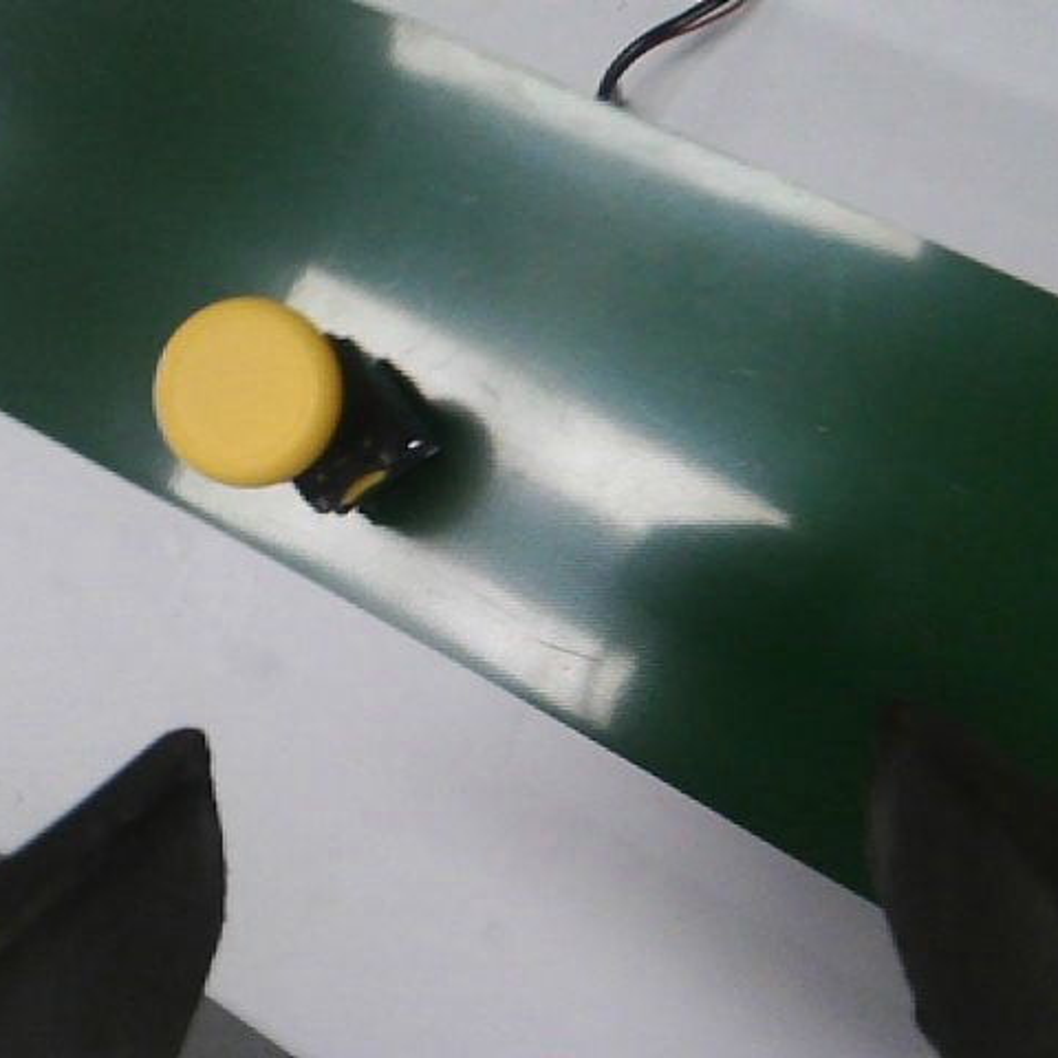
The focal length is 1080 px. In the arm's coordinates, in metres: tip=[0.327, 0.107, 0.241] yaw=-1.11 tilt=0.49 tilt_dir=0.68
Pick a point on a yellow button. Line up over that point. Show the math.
Yellow button: at (247, 386)
Going straight down, the gripper lands at: (627, 703)
Gap right in the picture ≈ -0.062 m
Gap up in the picture ≈ 0.063 m
Picture right, in the arm's axes = (cos(yaw), sin(yaw)) = (cos(-1.11), sin(-1.11)) = (0.445, -0.896)
Picture up, in the arm's axes = (-sin(yaw), cos(yaw)) = (0.896, 0.445)
Move = gap right · picture right + gap up · picture up = -0.062 · (0.445, -0.896) + 0.063 · (0.896, 0.445) = (0.029, 0.084) m
Target = tip + move = (0.327, 0.107) + (0.029, 0.084) = (0.356, 0.191) m
Length of the move = √(0.029² + 0.084²) = 0.089 m
Already lined up (within 0.02 m)? 0.089 ≥ 0.02, so no
